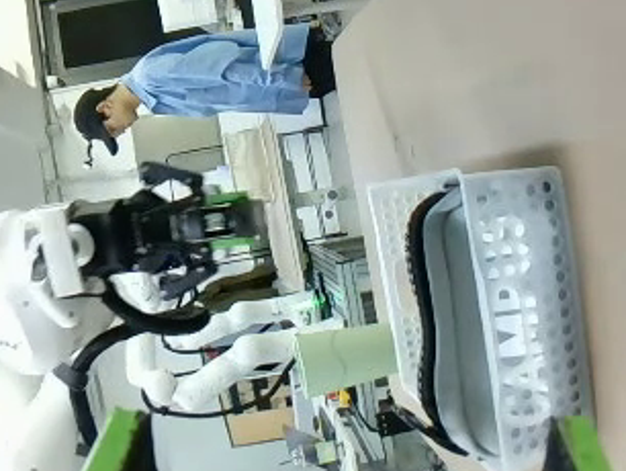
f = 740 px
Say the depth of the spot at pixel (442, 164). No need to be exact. 0.71m
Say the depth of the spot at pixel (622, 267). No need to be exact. 0.40m
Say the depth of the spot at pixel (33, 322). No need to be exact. 0.71m
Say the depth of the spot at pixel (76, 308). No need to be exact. 0.71m
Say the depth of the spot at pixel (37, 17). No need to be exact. 4.65m
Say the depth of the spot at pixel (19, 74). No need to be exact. 4.49m
